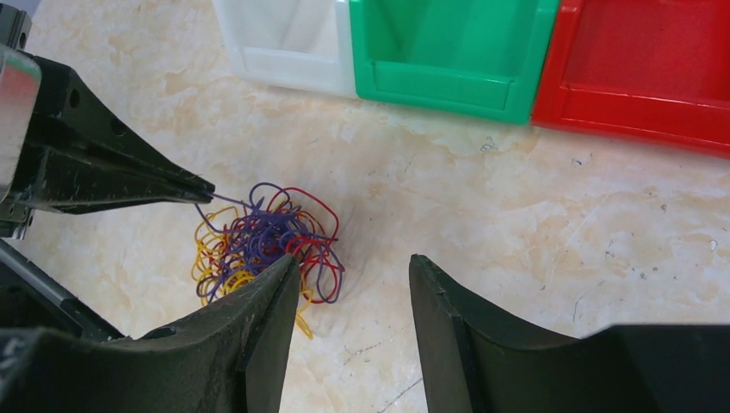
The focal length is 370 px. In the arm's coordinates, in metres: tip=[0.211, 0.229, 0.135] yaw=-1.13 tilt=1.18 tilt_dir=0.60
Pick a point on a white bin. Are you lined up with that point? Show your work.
White bin: pixel (287, 36)
Where the gripper would land if it went straight down: (419, 284)
Error right in the picture ≈ -0.113 m
Error up in the picture ≈ 0.228 m
Picture right, in the arm's axes = (cos(yaw), sin(yaw)) = (cos(-1.13), sin(-1.13)) = (0.427, -0.904)
Picture up, in the arm's axes = (-sin(yaw), cos(yaw)) = (0.904, 0.427)
Move = error right × picture right + error up × picture up = -0.113 × (0.427, -0.904) + 0.228 × (0.904, 0.427) = (0.158, 0.200) m
New position = tip + move = (0.211, 0.229) + (0.158, 0.200) = (0.369, 0.429) m
Distance to move = √(0.158² + 0.200²) = 0.255 m
Lined up (within 0.02 m)? 0.255 ≥ 0.02, so no
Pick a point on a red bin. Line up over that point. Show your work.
Red bin: pixel (650, 75)
Where the gripper would land if it went straight down: (419, 284)
Error right in the picture ≈ 0.156 m
Error up in the picture ≈ 0.127 m
Picture right, in the arm's axes = (cos(yaw), sin(yaw)) = (cos(-1.13), sin(-1.13)) = (0.427, -0.904)
Picture up, in the arm's axes = (-sin(yaw), cos(yaw)) = (0.904, 0.427)
Move = error right × picture right + error up × picture up = 0.156 × (0.427, -0.904) + 0.127 × (0.904, 0.427) = (0.181, -0.087) m
New position = tip + move = (0.211, 0.229) + (0.181, -0.087) = (0.392, 0.142) m
Distance to move = √(0.181² + (-0.087)²) = 0.201 m
Lined up before the move (within 0.02 m)? 0.201 ≥ 0.02, so no
